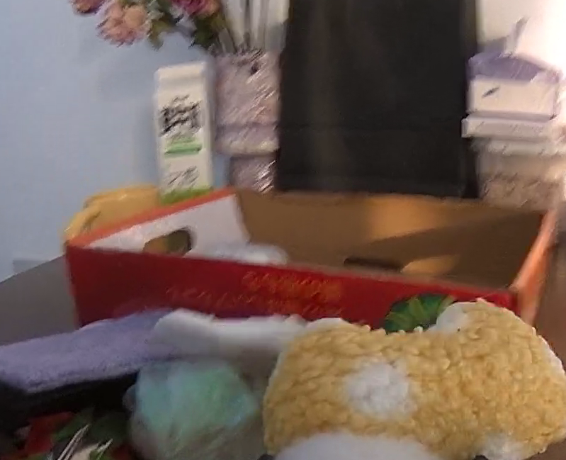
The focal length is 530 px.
estimated depth of the point at x=195, y=180	761mm
the green glittery ball seen at x=197, y=418 distance from viewpoint	189mm
the point at x=193, y=437 or the point at x=104, y=119 in front	The point at x=193, y=437
Euclidean distance the point at x=503, y=125 to the point at x=193, y=437	485mm
the point at x=195, y=180 → the green glittery ball seen at x=197, y=418 length	597mm
the point at x=471, y=398 camera depth	126mm
